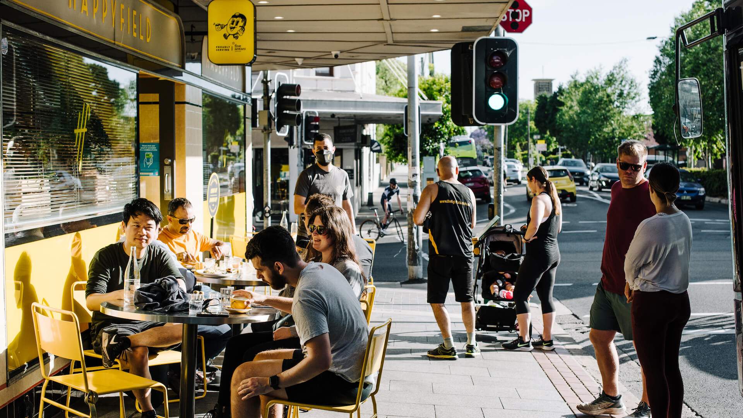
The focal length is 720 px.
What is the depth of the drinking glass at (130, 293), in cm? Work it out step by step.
Opposite edges: (132, 279), (131, 306)
Actual size ~ 17.2 cm
Apparent size = sqrt((132 - 131)**2 + (306 - 279)**2) = 27 px
Depth = focal length * actual size / apparent size = 720 * 17.2 / 27 = 458.7 cm
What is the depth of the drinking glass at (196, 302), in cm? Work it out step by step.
Opposite edges: (195, 290), (195, 314)
Actual size ~ 14.5 cm
Apparent size = 314 - 290 = 24 px
Depth = focal length * actual size / apparent size = 720 * 14.5 / 24 = 435.0 cm
